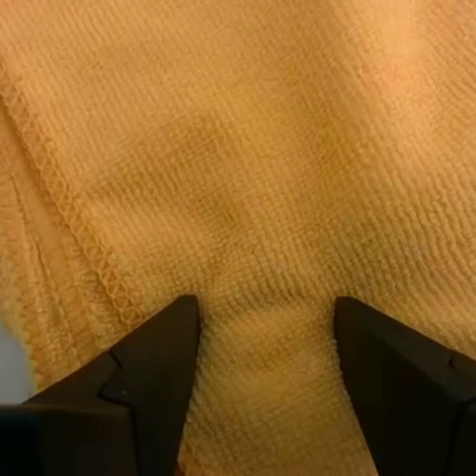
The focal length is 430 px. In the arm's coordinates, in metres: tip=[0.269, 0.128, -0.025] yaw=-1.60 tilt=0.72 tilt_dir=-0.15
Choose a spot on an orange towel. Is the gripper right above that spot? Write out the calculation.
Orange towel: at (266, 324)
Where the gripper would land: (273, 313)
Gap right in the image ≈ -0.003 m
Gap up in the image ≈ -0.004 m
Image right, in the arm's axes = (cos(yaw), sin(yaw)) = (cos(-1.60), sin(-1.60)) = (-0.029, -1.000)
Image up, in the arm's axes = (-sin(yaw), cos(yaw)) = (1.000, -0.029)
Move = gap right × image right + gap up × image up = -0.003 × (-0.029, -1.000) + (-0.004) × (1.000, -0.029) = (-0.004, 0.003) m
Target = tip + move = (0.269, 0.128) + (-0.004, 0.003) = (0.265, 0.131) m
Length of the move = √((-0.004)² + 0.003²) = 0.005 m
Lined up (within 0.02 m)? 0.005 < 0.02, so yes
